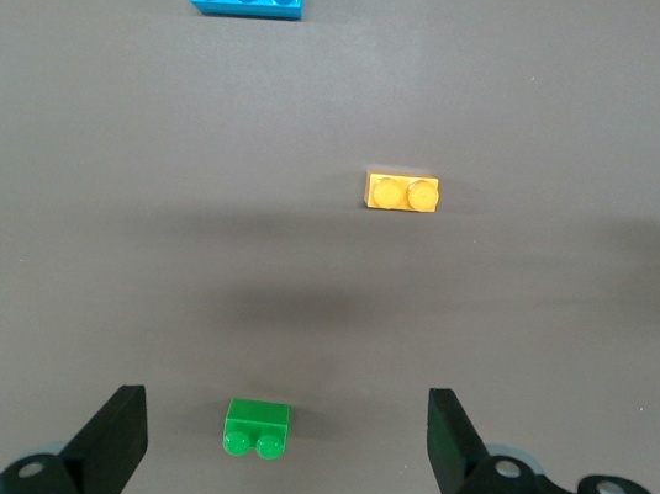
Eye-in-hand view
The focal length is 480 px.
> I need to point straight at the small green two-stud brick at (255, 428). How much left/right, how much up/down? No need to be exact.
Translate 5 cm left and 17 cm down.
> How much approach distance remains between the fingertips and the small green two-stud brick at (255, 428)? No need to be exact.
That'd be 29 cm.
